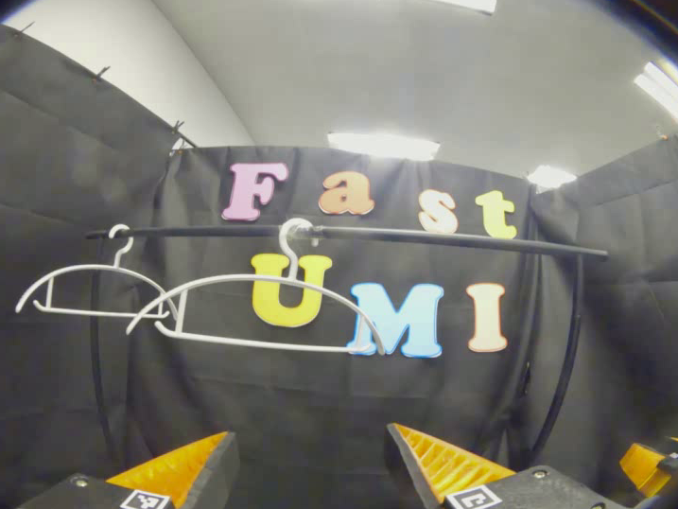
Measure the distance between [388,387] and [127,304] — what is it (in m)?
1.133

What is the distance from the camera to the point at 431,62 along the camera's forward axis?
6.788ft

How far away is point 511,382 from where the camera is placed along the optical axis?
3.306 ft

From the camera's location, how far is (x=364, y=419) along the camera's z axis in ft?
3.155

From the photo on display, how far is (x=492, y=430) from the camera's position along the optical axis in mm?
949

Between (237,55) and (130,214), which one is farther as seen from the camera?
(237,55)

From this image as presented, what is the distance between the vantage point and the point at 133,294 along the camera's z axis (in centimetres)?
108.3

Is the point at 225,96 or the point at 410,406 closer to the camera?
the point at 410,406

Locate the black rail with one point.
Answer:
[460, 239]

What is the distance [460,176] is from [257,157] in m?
0.991

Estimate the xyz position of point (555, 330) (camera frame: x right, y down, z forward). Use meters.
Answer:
(0.900, 0.321, 0.965)

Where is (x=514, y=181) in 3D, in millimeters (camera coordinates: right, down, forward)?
(881, -428, 1283)

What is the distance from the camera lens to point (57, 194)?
696 mm

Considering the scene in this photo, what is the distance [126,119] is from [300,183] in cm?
94.7

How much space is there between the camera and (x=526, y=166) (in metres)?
2.968

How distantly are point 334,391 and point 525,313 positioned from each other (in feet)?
2.859

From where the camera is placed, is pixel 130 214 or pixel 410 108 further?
pixel 410 108

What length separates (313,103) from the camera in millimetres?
2829
